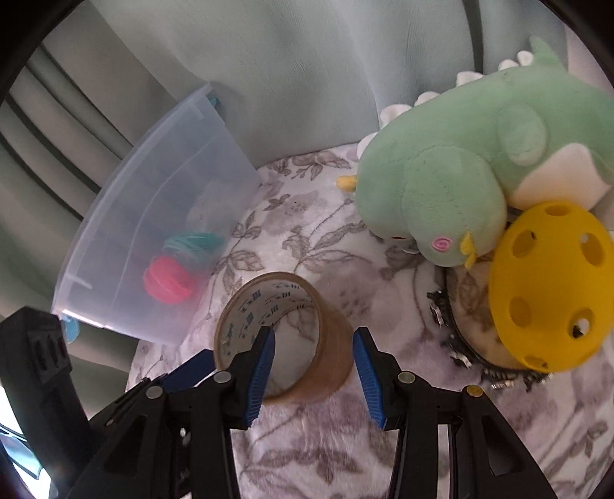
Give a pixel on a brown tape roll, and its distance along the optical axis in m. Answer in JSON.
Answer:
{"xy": [292, 342], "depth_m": 0.180}

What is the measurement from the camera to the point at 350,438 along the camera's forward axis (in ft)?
0.41

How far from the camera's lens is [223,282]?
249 mm

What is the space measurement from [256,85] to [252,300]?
0.730ft

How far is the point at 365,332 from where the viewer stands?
111 millimetres

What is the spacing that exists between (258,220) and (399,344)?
8.29 inches

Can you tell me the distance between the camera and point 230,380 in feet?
0.24

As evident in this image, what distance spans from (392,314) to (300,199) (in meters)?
0.17

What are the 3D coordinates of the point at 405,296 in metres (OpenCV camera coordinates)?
(0.069, 0.022, 0.158)

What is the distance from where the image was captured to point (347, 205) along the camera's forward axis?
22.6 cm

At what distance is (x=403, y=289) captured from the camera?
0.16 metres

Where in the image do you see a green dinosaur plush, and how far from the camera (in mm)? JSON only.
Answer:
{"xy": [441, 184], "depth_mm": 94}

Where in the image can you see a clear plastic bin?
(154, 230)

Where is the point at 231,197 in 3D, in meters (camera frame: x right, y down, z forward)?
(-0.096, -0.085, 0.271)

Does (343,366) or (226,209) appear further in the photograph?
(226,209)

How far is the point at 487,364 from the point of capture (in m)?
0.10

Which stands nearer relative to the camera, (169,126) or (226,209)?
(169,126)

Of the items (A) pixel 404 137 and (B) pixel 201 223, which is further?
(B) pixel 201 223

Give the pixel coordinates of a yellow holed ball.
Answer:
(549, 288)

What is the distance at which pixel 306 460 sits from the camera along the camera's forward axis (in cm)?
12.4

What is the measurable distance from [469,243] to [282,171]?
26.9cm
